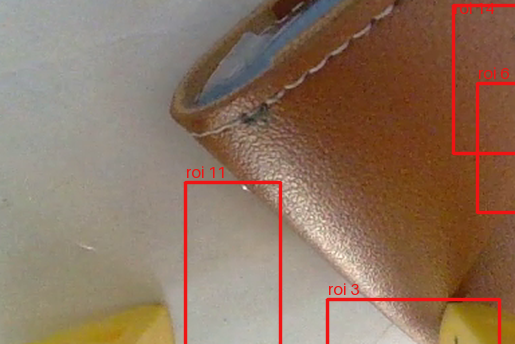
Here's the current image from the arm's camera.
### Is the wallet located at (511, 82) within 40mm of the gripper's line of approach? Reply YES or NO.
NO

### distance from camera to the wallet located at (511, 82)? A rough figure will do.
74mm

